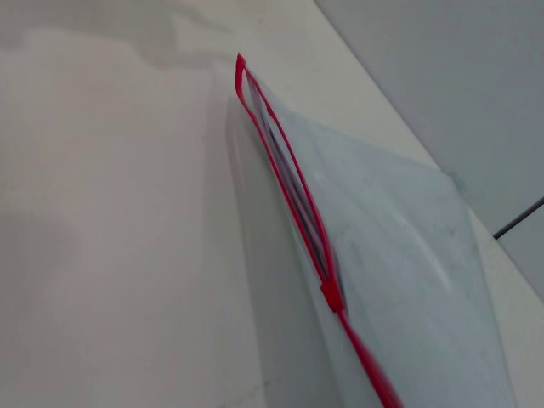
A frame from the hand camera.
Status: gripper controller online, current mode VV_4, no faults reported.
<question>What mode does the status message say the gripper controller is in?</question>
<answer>The gripper controller is in mode VV_4.</answer>
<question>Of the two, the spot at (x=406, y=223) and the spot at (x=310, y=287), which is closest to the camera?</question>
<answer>the spot at (x=310, y=287)</answer>
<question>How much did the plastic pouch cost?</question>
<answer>Can't tell from the photo.</answer>
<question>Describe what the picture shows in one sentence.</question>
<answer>A clear plastic pouch with a red zip closure, partly open, lies on a pale surface next to a grey area.</answer>
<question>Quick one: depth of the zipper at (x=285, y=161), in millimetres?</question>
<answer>about 368 millimeters</answer>
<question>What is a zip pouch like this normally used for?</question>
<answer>It is normally used to hold and protect papers or other small items.</answer>
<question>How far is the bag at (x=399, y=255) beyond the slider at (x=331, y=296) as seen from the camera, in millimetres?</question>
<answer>about 50 millimeters</answer>
